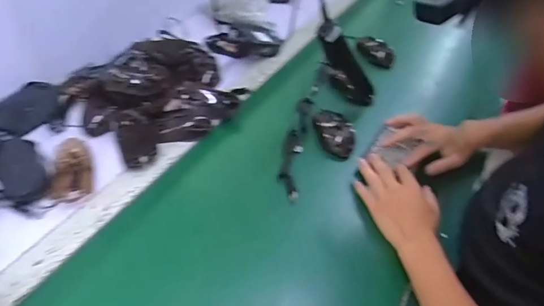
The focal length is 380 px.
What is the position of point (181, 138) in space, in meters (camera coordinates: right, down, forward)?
(-0.160, -0.025, 0.669)

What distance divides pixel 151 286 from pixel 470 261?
438 mm

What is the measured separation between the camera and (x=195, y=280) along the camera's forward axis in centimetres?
51.0

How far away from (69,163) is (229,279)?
1.053ft

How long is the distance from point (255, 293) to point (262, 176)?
0.183 meters

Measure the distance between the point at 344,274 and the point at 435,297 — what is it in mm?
115

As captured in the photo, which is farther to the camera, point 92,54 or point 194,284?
point 92,54

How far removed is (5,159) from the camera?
1.883ft

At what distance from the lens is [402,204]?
21.77 inches

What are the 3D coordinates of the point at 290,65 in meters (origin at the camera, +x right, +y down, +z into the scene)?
(0.041, -0.196, 0.846)

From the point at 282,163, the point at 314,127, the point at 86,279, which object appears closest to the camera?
the point at 86,279

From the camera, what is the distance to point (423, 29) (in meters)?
1.087

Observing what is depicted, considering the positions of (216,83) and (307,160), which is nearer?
(307,160)

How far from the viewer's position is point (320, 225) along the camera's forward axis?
583mm

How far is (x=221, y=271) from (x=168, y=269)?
73 mm

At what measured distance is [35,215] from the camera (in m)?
0.546

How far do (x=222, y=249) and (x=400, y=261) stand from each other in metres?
0.245

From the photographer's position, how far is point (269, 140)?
2.175 ft

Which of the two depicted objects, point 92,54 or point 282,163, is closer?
point 282,163

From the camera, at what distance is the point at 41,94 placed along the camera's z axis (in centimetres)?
67.3

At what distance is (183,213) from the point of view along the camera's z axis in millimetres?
550

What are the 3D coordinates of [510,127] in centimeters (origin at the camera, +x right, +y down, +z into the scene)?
(39.3, -4.1, 62.4)

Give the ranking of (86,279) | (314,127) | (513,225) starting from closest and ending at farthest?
(513,225)
(86,279)
(314,127)
